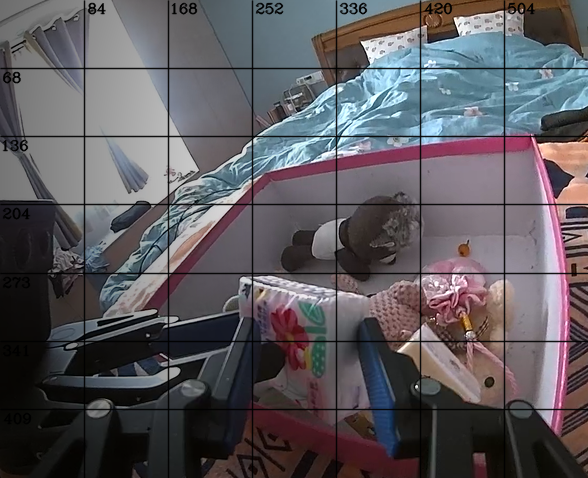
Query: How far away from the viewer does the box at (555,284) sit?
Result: It's roughly 4.6 inches from the lens.
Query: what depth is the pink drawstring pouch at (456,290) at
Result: 7.0 inches.
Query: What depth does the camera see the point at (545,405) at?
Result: I'd say 3.6 inches.
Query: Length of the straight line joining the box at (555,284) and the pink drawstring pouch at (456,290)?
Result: They're about 2.6 inches apart.
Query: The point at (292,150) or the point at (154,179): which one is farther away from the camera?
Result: The point at (154,179) is further away.
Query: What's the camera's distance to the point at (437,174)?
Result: 10.3 inches or so.
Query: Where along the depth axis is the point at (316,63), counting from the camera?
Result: It's 85.9 inches away.
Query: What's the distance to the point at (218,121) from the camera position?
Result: I'd say 102.5 inches.
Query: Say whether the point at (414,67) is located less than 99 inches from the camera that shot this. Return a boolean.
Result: True
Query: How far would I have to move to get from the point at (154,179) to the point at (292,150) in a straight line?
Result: Around 67.9 inches, point to point.
